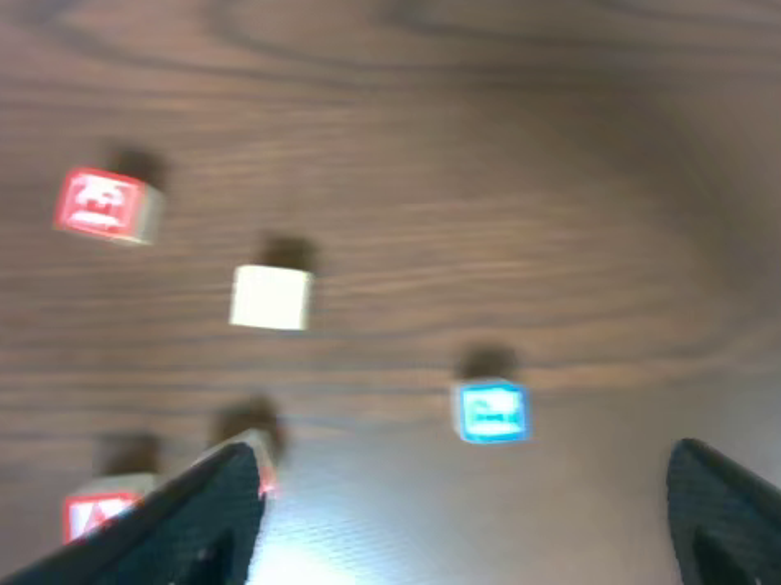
Give the distance from the end effector fingertips to the red-bordered cube at x=107, y=209.
=> 252 mm
